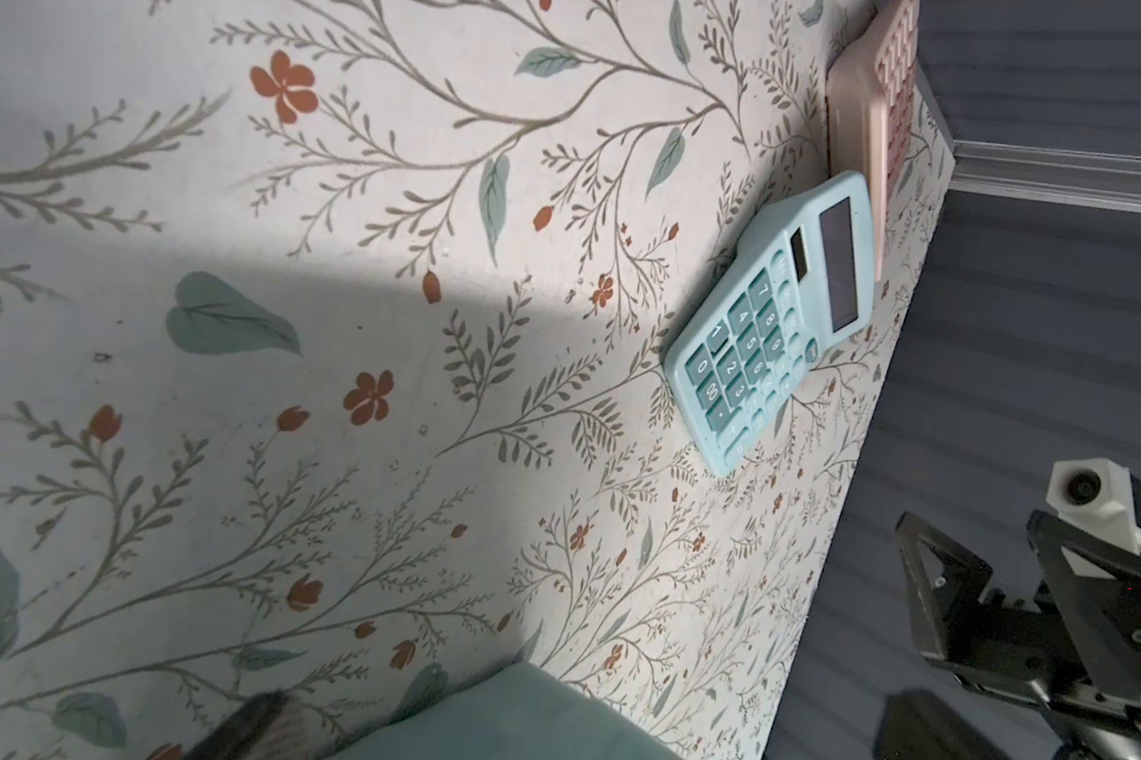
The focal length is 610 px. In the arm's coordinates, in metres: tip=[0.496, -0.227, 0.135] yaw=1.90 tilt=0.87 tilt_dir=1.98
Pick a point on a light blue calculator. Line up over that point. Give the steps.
Light blue calculator: at (775, 323)
Where the gripper would land: (254, 462)
Gap right in the image ~ 0.262 m
Gap up in the image ~ -0.023 m, after correcting for the viewing angle (in raw pixels, the point is above the landing spot)
Image right, in the arm's axes = (cos(yaw), sin(yaw)) = (cos(1.90), sin(1.90)) = (-0.323, 0.946)
Image up, in the arm's axes = (-sin(yaw), cos(yaw)) = (-0.946, -0.323)
Move = gap right * image right + gap up * image up = 0.262 * (-0.323, 0.946) + (-0.023) * (-0.946, -0.323) = (-0.063, 0.255) m
Target = tip + move = (0.496, -0.227) + (-0.063, 0.255) = (0.433, 0.028) m
Distance to move = sqrt((-0.063)**2 + 0.255**2) = 0.263 m
Lined up before the move (within 0.02 m)? 0.263 >= 0.02, so no
